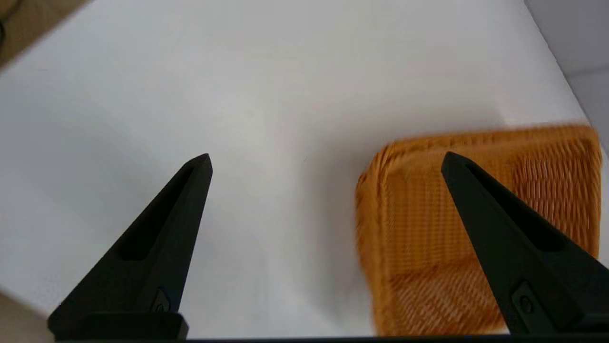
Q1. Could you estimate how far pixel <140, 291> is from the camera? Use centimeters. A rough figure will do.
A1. About 7 cm from the camera.

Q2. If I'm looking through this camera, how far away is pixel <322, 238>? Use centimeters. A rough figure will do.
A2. Pixel <322, 238> sits about 33 cm away.

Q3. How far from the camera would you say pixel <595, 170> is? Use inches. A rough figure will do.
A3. 14 in.

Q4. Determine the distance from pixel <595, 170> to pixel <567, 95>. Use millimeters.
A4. Approximately 163 mm.

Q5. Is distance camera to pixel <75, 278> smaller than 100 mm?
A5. No.

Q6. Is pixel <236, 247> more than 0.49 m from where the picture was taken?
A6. No.

